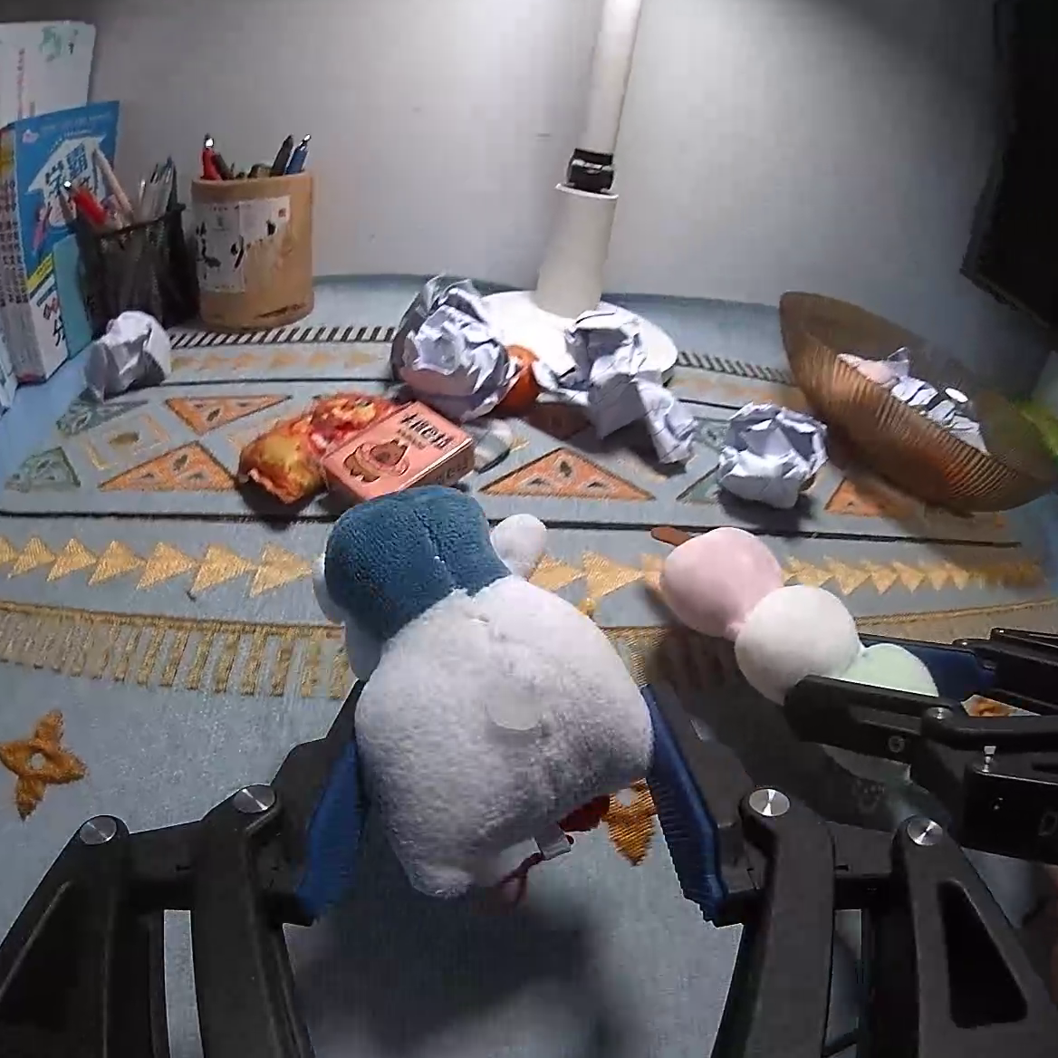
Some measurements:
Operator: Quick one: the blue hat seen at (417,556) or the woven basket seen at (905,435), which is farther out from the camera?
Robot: The woven basket is the farther one.
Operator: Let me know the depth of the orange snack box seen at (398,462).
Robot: Close to 22.9 cm.
